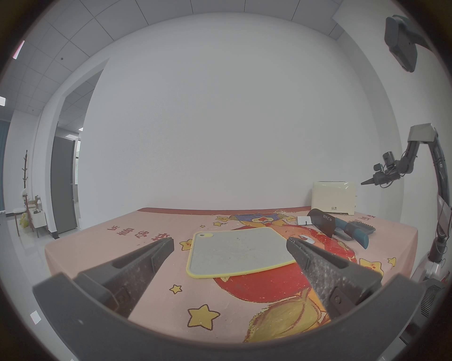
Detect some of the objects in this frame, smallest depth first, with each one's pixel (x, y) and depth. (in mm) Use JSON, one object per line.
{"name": "gray cutting board", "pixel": [229, 253], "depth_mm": 257}
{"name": "white card", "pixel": [303, 220], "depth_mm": 398}

